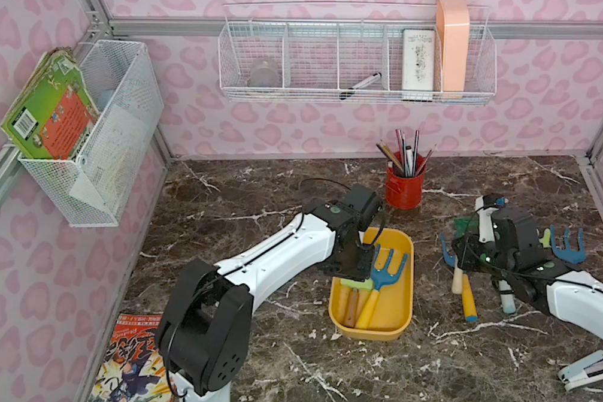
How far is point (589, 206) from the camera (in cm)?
111.9
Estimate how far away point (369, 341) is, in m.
0.907
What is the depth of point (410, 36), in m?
0.937
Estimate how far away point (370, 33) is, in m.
0.974
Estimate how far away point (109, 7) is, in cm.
94.2
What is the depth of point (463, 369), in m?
0.866
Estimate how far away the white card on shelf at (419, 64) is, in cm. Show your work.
Real size ≈ 15.1 cm
Edge pixels: (419, 30), (419, 99)
Size in the image = 99 − 30 = 69 px
Focal length ≈ 450 px
Distance from the camera = focal length × real size ÷ size in the image = 450 × 15.1 ÷ 69 = 98.5 cm
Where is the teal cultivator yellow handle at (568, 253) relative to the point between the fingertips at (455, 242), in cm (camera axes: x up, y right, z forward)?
-4.0, 28.9, 12.4
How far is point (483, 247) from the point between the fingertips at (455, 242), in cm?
11.4
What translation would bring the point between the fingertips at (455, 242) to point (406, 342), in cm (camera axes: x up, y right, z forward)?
-20.1, -10.0, -0.9
